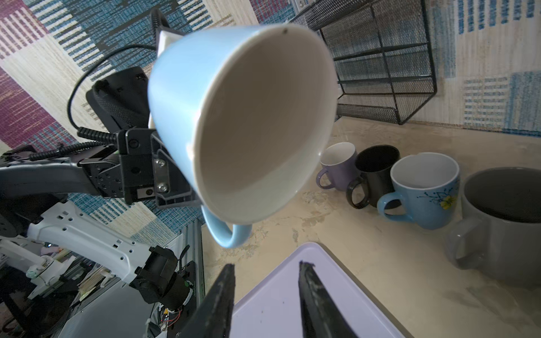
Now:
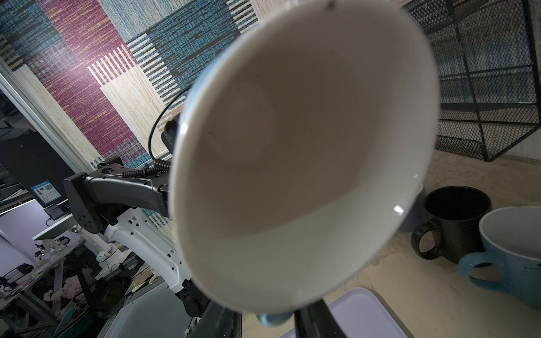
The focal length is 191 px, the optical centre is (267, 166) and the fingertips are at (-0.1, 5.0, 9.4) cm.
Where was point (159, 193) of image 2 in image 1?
[80, 167]
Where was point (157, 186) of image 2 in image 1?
[76, 161]
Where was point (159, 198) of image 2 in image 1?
[81, 173]
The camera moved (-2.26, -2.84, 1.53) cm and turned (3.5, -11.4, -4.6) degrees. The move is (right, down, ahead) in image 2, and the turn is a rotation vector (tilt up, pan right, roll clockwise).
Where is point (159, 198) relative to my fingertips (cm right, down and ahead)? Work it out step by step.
Same point in image 1: (81, 173)
Lens distortion: small, but non-square pixels can throw off triangulation
Depth by eye ~ 29.3 cm
Right of the camera ~ -16.6 cm
Down from the camera ~ 4.6 cm
Offset = (right, down, depth) - fingertips = (-16.6, 4.6, 29.3) - (-0.1, 5.0, 9.4) = (-16.5, -0.4, 19.9) cm
Between the fingers? no
